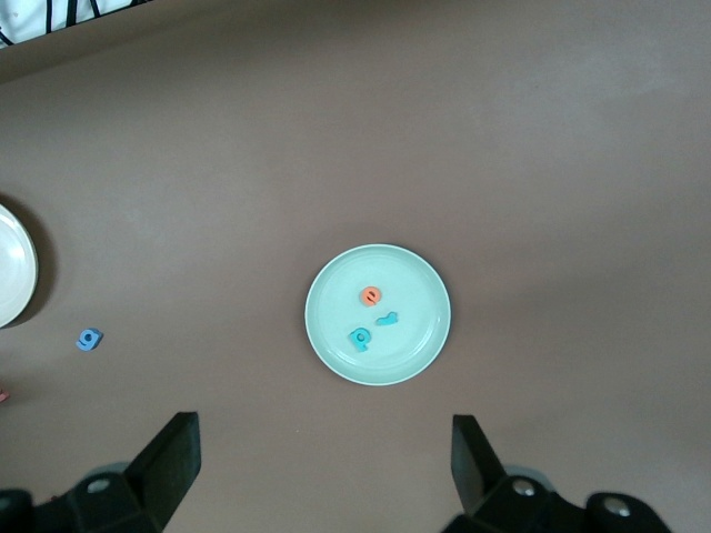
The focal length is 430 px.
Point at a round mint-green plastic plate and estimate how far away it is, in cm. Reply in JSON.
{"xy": [401, 349], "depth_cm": 61.3}
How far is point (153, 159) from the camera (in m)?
0.585
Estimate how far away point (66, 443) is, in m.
0.640
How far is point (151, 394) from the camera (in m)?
0.629
